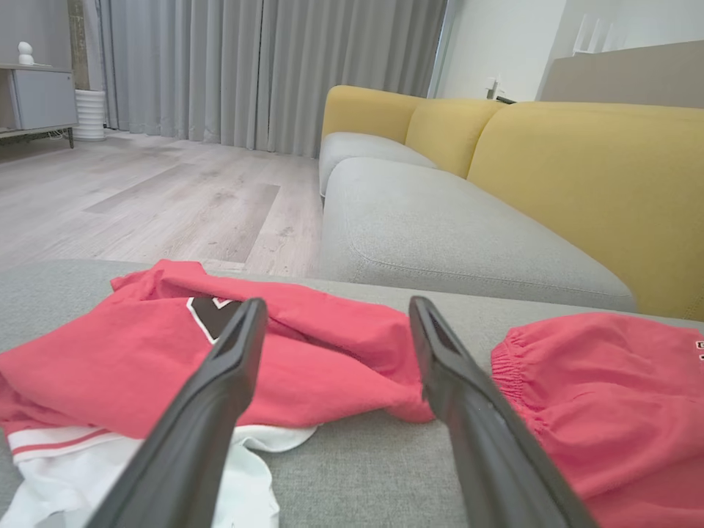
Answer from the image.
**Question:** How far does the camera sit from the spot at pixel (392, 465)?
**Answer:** I'd say 0.193 m.

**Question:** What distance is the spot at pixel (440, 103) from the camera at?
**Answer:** Close to 2.185 m.

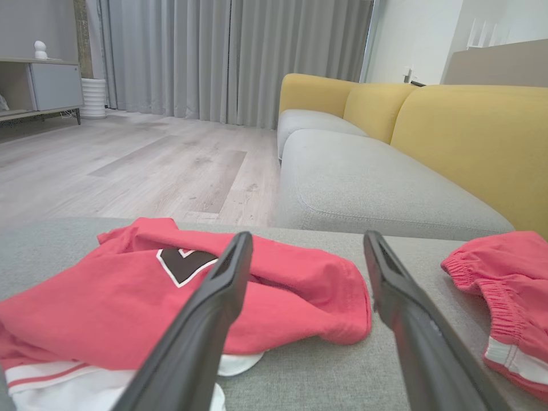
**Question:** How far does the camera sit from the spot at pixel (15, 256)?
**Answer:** I'd say 0.292 m.

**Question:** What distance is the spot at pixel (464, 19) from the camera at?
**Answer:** Close to 1.488 m.

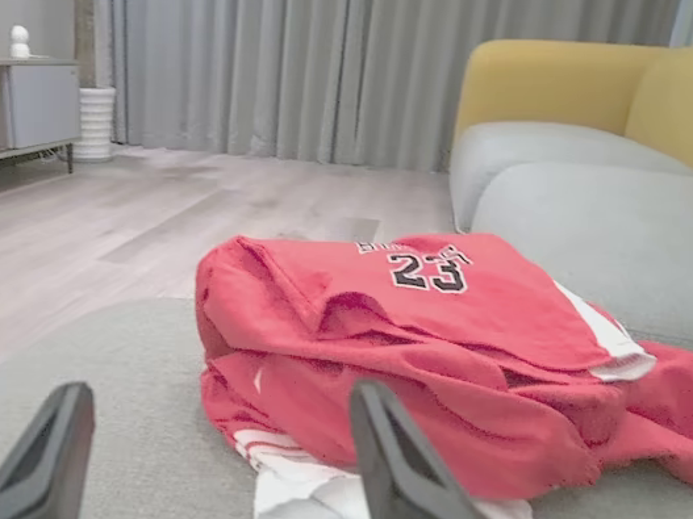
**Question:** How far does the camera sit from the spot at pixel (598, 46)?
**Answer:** I'd say 2.837 m.

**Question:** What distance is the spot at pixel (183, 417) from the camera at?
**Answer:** Close to 0.324 m.

